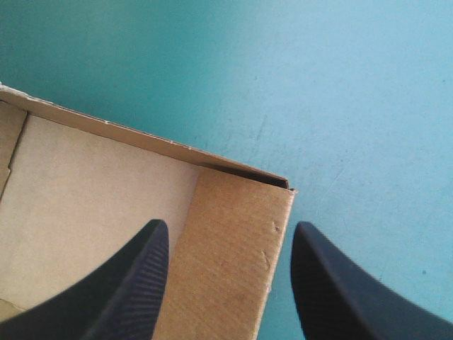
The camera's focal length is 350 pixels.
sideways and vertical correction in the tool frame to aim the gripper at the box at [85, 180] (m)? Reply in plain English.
Shift 0.132 metres left and 0.065 metres down.

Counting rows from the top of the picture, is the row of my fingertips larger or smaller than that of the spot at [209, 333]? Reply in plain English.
The row number is smaller for the fingertips.

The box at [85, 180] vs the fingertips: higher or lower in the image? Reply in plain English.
The box at [85, 180] is higher in the image.

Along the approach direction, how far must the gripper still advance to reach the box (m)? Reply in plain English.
0.193 metres or so.

